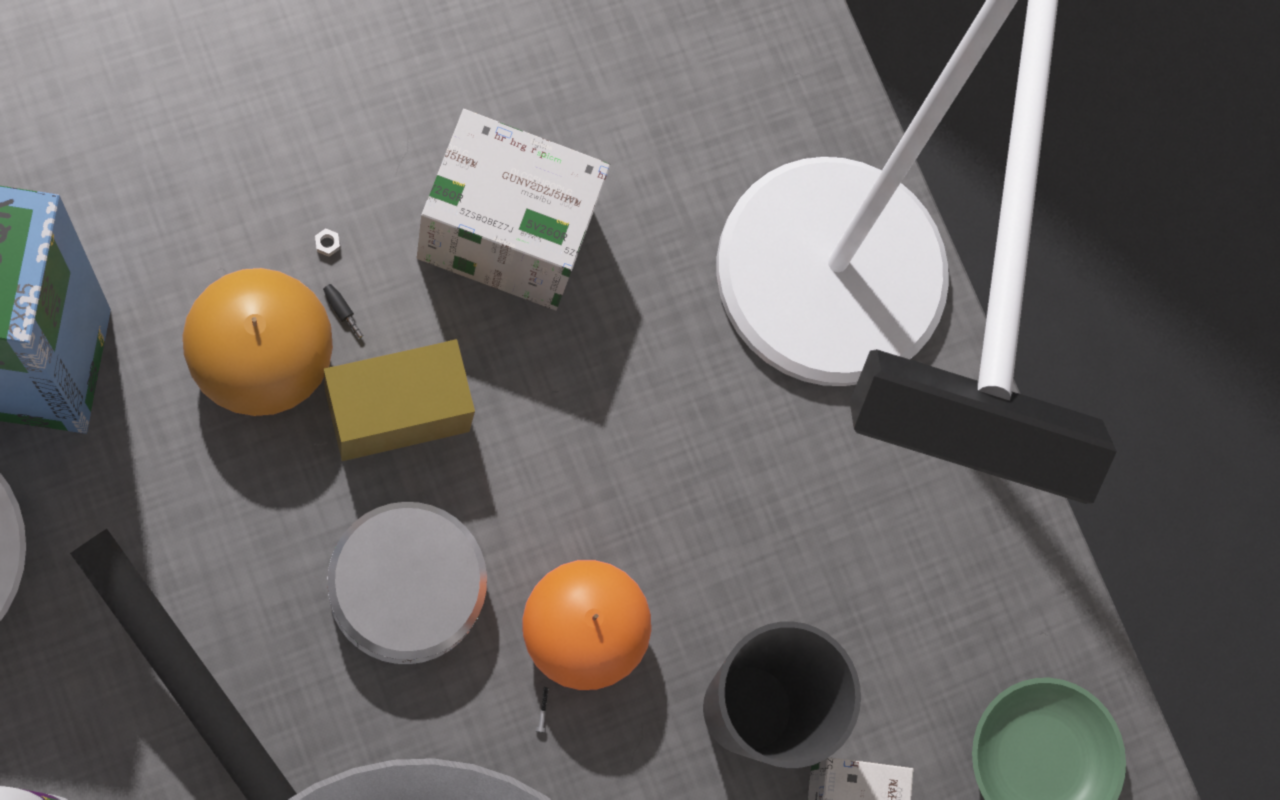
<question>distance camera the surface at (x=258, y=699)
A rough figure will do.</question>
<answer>It's about 104cm away.</answer>
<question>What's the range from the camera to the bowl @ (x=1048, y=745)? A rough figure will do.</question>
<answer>I'd say 110cm.</answer>
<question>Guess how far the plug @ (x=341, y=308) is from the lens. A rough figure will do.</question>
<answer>Its depth is about 109cm.</answer>
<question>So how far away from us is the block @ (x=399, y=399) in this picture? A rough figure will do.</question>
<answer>Roughly 104cm from the viewpoint.</answer>
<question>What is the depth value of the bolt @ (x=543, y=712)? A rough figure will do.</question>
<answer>About 106cm.</answer>
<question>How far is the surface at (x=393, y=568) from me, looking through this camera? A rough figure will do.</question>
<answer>Its depth is about 103cm.</answer>
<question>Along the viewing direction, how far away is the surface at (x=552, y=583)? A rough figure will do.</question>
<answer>Estimated at 103cm.</answer>
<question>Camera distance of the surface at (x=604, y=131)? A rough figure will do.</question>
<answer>Its depth is about 114cm.</answer>
